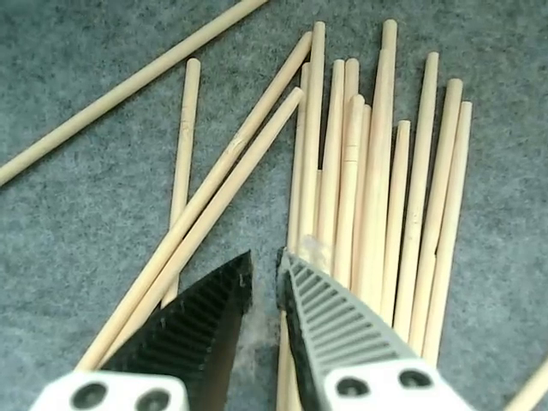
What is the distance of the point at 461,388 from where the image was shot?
14.3 centimetres

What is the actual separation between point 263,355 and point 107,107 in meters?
0.11

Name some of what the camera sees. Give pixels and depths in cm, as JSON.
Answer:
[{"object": "wooden chopsticks", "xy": [368, 188], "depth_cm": 14.0}]

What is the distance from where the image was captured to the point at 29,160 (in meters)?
0.14

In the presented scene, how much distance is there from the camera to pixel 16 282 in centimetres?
14.4

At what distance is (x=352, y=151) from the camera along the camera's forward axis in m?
0.14

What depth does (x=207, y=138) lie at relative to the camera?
0.487 ft

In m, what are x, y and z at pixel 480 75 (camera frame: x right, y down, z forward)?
(0.083, -0.049, 0.151)

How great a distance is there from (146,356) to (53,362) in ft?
0.27

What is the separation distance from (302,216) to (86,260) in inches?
3.22

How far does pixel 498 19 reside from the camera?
0.15m

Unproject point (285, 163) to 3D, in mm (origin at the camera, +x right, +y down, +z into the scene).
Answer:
(7, -14, 147)

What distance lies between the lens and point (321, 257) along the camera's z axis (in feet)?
0.45

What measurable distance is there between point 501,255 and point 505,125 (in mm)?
50

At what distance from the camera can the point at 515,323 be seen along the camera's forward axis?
14.6 centimetres
